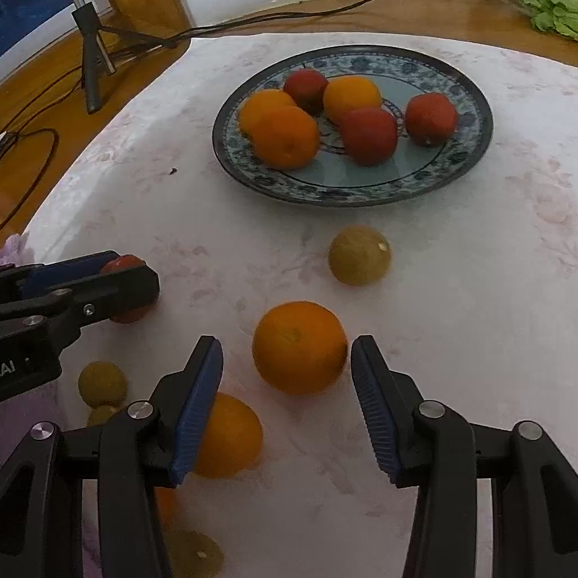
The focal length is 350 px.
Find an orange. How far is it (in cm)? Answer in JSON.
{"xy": [298, 338], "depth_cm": 11.3}
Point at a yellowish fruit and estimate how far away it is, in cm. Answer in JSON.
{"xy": [358, 252], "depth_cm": 13.6}
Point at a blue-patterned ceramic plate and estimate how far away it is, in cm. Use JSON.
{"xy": [332, 179], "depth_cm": 18.2}
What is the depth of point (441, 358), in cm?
12.5
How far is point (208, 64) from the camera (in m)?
0.32
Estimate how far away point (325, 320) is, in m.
0.12
